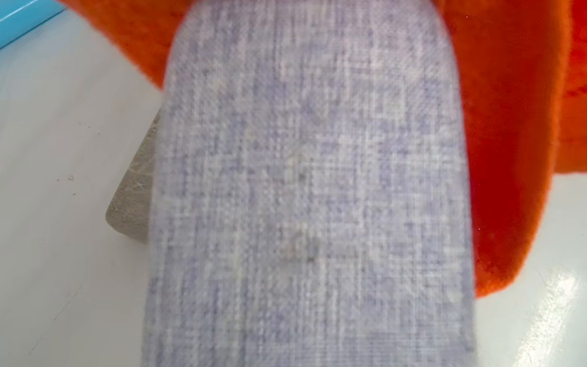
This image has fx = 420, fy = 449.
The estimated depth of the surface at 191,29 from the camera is 77 mm.
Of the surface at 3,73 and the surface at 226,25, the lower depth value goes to the surface at 226,25.
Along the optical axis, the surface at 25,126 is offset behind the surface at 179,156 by 311 mm.
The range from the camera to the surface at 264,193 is 68 mm.
